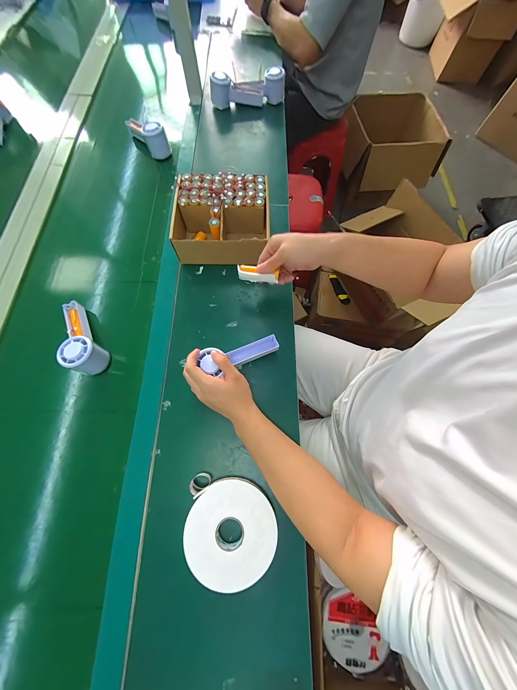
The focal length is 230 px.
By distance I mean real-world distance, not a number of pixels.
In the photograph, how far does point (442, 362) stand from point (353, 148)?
5.036ft

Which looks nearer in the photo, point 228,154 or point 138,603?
point 138,603

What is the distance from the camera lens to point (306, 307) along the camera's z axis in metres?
1.251

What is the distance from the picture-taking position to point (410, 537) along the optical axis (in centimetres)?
25.3

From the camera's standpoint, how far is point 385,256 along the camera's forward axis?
1.282 feet

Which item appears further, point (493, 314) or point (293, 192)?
point (293, 192)

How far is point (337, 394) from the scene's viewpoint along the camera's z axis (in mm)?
574

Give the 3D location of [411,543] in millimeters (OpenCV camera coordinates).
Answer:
(162, 210, 244)

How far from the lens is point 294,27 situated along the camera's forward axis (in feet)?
2.615

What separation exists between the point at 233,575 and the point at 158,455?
204 millimetres

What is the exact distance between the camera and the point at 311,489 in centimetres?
33.1

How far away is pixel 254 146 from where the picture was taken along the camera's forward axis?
65.6 cm

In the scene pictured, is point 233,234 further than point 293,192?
No

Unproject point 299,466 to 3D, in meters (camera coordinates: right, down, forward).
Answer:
(0.062, 0.181, 0.344)

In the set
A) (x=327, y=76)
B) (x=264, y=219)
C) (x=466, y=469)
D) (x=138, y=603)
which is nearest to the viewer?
(x=466, y=469)

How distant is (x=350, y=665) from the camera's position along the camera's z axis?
62.8cm

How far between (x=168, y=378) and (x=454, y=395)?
0.416m

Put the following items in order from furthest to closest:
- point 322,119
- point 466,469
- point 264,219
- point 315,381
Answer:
1. point 322,119
2. point 315,381
3. point 264,219
4. point 466,469

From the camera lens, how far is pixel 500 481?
17.8 cm

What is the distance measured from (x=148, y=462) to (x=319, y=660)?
74.3 cm

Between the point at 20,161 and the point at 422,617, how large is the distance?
1.322 m

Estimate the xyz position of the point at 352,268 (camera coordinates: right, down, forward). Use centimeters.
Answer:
(16.5, -13.4, 40.5)

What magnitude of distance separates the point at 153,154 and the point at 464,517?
0.904 m
